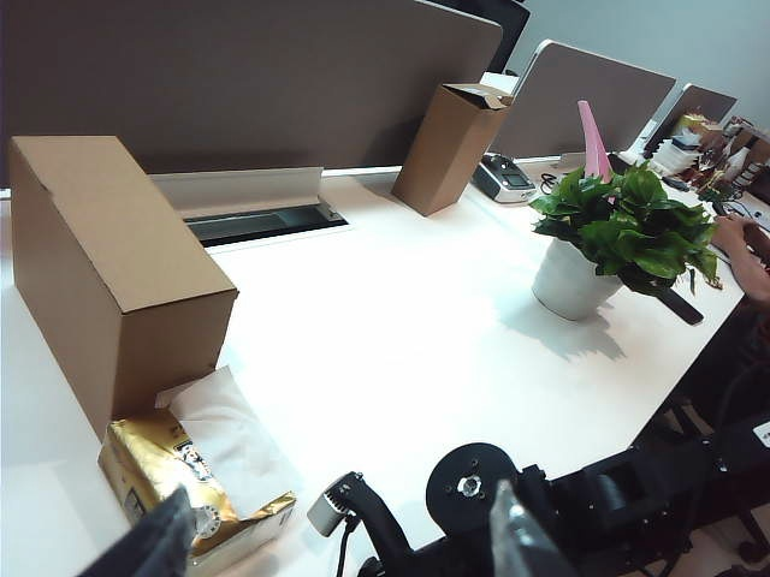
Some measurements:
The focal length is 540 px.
Increasing the gripper's distance from the brown box at pixel (116, 278) requires a lateral move to the right.
From the tissue pack, the jaws are off to the right as seen in the photo.
The brown box at pixel (116, 278) is the target; the vertical direction the tissue pack needs to travel in the image is up.
